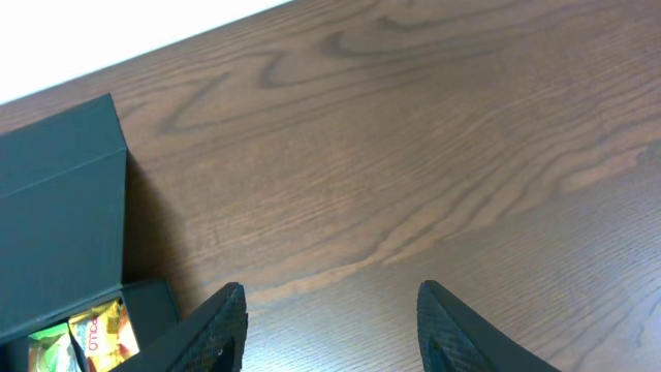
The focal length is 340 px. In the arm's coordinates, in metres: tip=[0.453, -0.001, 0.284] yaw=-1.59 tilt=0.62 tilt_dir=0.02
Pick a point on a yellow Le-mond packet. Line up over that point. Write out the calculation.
Yellow Le-mond packet: pixel (93, 324)
Going straight down, the gripper lands at: (336, 263)
Gap right in the picture: about -0.254 m
Gap up in the picture: about -0.065 m
Picture right, in the arm's axes = (cos(yaw), sin(yaw)) = (cos(-1.59), sin(-1.59)) = (-0.019, -1.000)
Picture up, in the arm's axes = (-sin(yaw), cos(yaw)) = (1.000, -0.019)
Move = gap right * picture right + gap up * picture up = -0.254 * (-0.019, -1.000) + (-0.065) * (1.000, -0.019) = (-0.060, 0.255) m
New position = tip + move = (0.453, -0.001) + (-0.060, 0.255) = (0.393, 0.254) m
Length of the move = sqrt((-0.060)^2 + 0.255^2) = 0.262 m
Lined up already (within 0.02 m)? 0.262 >= 0.02, so no
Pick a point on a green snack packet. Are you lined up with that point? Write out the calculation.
Green snack packet: pixel (52, 352)
Going straight down, the gripper lands at: (336, 263)
Gap right in the picture: about -0.293 m
Gap up in the picture: about -0.093 m
Picture right, in the arm's axes = (cos(yaw), sin(yaw)) = (cos(-1.59), sin(-1.59)) = (-0.019, -1.000)
Picture up, in the arm's axes = (-sin(yaw), cos(yaw)) = (1.000, -0.019)
Move = gap right * picture right + gap up * picture up = -0.293 * (-0.019, -1.000) + (-0.093) * (1.000, -0.019) = (-0.087, 0.295) m
New position = tip + move = (0.453, -0.001) + (-0.087, 0.295) = (0.366, 0.294) m
Length of the move = sqrt((-0.087)^2 + 0.295^2) = 0.308 m
Lined up (within 0.02 m)? 0.308 >= 0.02, so no
